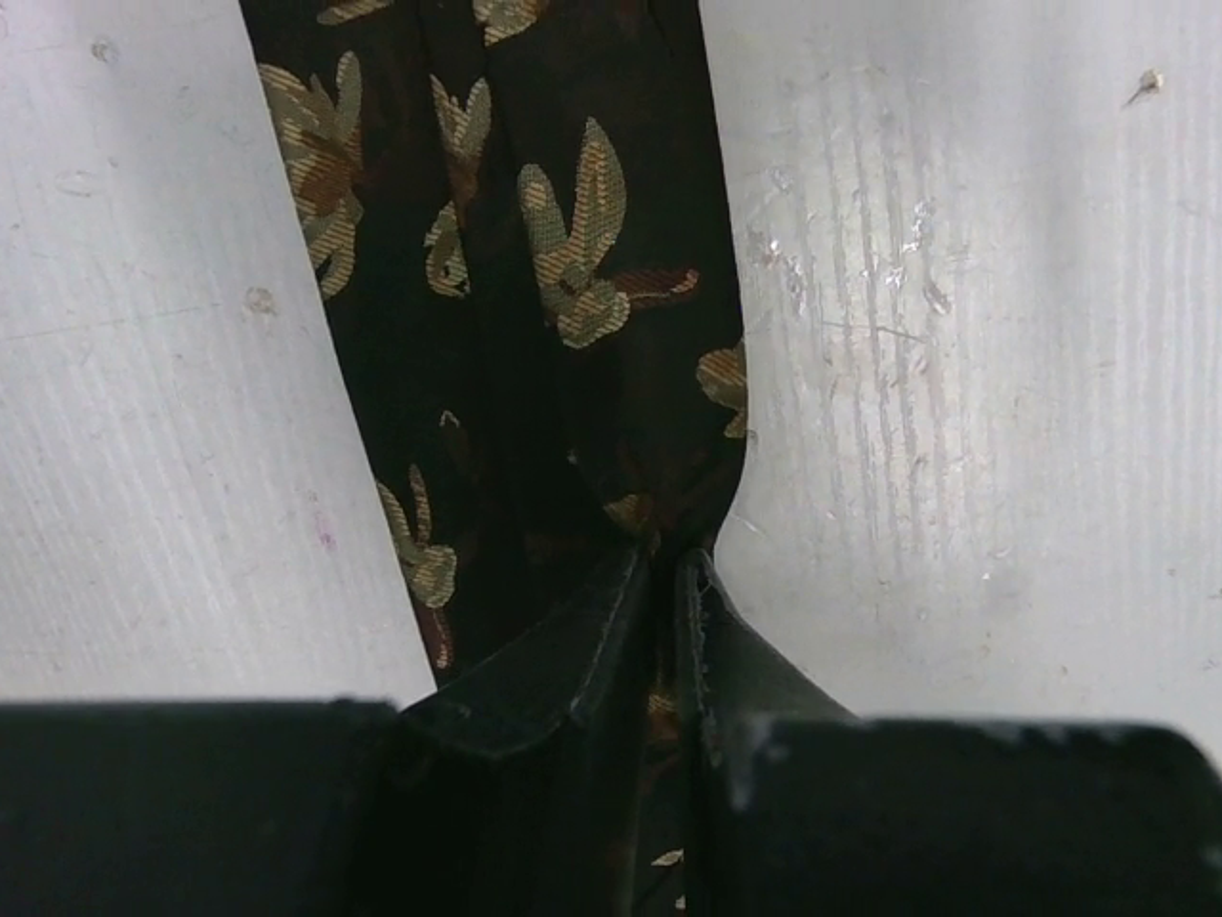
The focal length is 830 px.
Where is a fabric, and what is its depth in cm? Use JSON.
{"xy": [497, 134], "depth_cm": 12.9}
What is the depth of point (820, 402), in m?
0.154
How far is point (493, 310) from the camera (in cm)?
13.7
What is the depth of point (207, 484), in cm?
15.2
